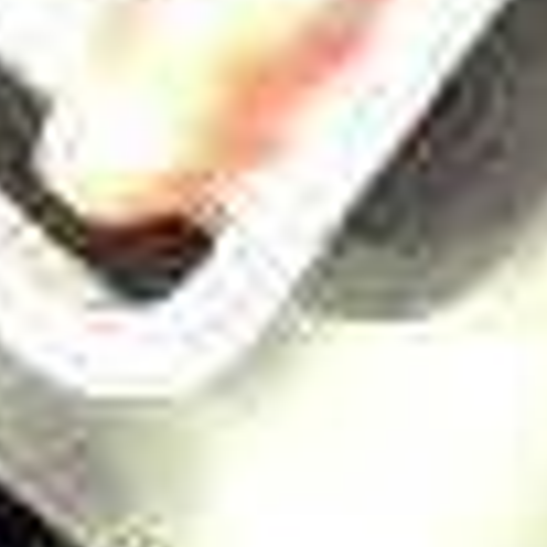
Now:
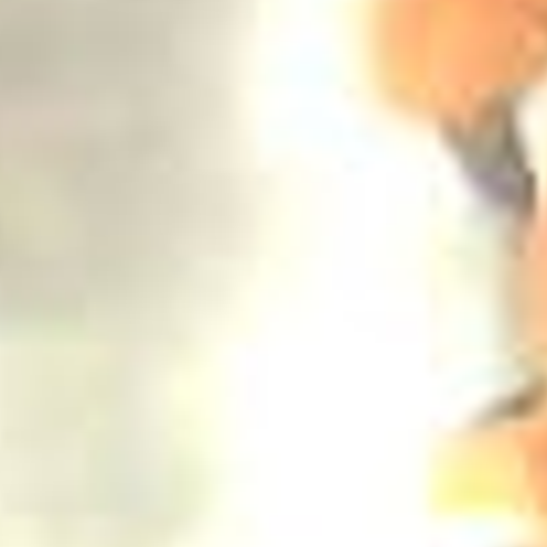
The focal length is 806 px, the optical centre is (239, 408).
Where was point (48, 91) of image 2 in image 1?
out of view
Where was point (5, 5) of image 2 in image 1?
out of view
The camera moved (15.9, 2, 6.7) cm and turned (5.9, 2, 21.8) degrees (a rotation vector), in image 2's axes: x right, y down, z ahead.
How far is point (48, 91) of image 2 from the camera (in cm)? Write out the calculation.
In image 1: out of view, so can't triangulate
Depth by eye ~ 18.9 cm
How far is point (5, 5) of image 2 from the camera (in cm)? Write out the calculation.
In image 1: out of view, so can't triangulate
Depth by eye ~ 19.0 cm
